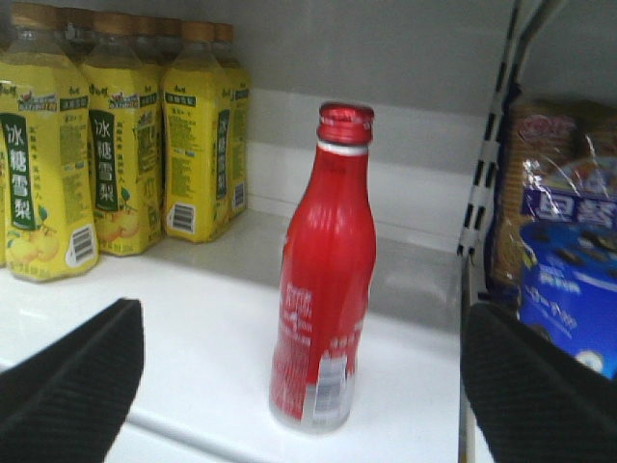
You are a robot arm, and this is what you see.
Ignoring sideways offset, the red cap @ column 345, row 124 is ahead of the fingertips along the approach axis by 131 millimetres.
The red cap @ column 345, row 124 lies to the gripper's right.
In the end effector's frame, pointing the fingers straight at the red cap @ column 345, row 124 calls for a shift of 20 millimetres to the right and 30 millimetres up.
